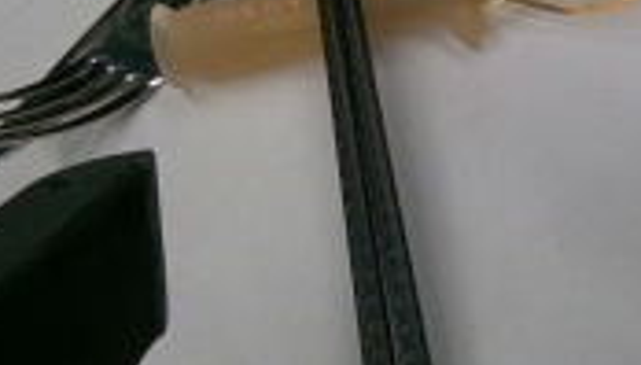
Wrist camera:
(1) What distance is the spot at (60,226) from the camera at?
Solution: 7.8 cm
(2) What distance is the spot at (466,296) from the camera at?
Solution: 15.1 cm
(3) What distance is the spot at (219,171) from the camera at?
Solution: 18.7 cm
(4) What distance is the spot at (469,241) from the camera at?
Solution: 15.8 cm
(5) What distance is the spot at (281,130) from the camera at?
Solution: 19.0 cm
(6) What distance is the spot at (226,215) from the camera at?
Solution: 17.9 cm
